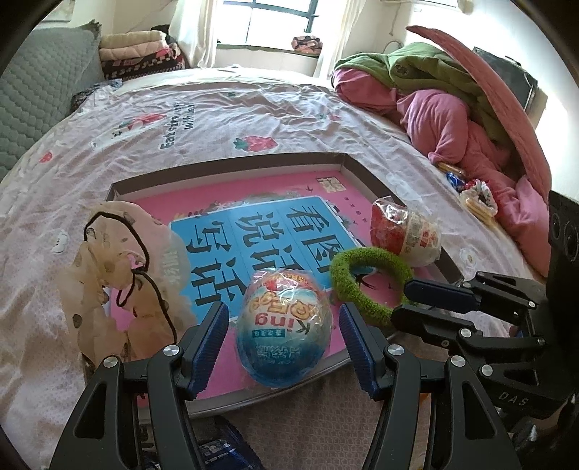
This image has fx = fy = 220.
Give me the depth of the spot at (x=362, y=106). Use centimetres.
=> 70.3
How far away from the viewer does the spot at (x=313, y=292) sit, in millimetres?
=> 116
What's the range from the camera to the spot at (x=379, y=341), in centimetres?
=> 8.1
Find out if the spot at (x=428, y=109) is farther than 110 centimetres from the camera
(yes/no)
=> no
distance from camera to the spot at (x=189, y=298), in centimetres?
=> 15.0
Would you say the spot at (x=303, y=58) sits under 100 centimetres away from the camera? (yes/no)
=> no
